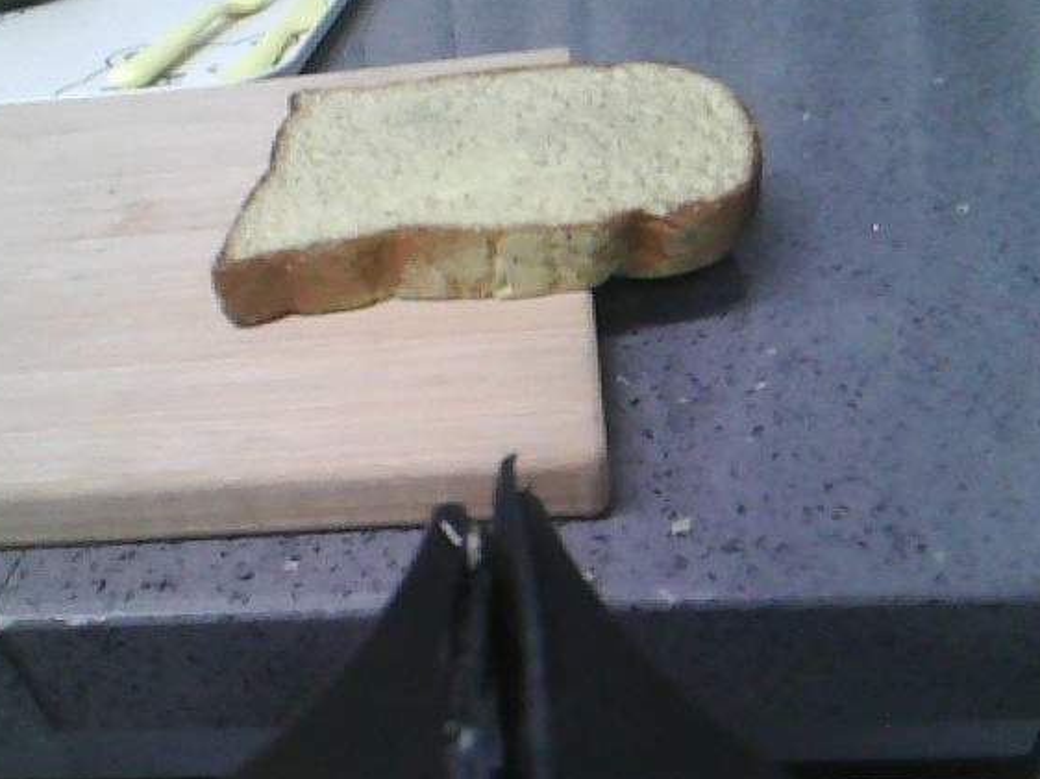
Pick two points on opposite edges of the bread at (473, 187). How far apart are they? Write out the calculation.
Real size ≈ 13.8 cm
Edges: (241, 211), (759, 158)
Size in the image = √((759 - 241)² + (211 - 158)²) = 521 px
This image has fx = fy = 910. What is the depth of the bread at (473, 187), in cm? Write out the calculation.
Depth = focal length × real size / size in the image = 910 × 13.8 / 521 = 24.1 cm
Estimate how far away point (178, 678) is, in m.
0.186
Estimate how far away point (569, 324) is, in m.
0.215
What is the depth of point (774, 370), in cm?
21.9
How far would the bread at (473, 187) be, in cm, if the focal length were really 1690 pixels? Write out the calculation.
Depth = focal length × real size / size in the image = 1690 × 13.8 / 521 = 44.8 cm
